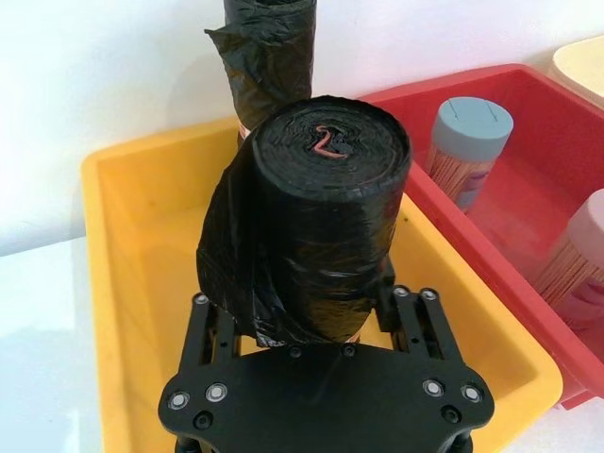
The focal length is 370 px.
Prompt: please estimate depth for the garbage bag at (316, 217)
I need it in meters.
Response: 0.090 m

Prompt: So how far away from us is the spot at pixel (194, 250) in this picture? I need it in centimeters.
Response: 27.5 cm

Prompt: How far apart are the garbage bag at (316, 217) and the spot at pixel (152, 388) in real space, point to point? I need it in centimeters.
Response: 15.1 cm

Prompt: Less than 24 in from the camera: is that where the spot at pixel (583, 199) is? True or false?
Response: true

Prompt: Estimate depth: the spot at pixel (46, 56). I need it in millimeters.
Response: 204 mm

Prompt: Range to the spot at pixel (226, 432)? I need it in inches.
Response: 3.6 in

